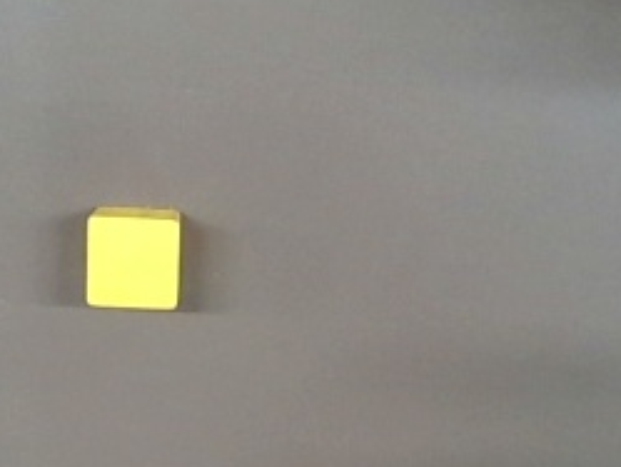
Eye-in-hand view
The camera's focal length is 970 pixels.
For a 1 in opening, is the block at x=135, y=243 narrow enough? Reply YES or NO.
NO
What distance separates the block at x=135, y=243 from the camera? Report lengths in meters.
0.520
